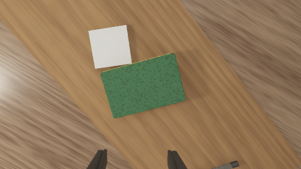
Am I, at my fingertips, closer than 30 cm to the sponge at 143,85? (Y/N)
Y
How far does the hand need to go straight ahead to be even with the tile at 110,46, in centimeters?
20.7
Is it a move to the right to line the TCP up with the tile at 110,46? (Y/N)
N
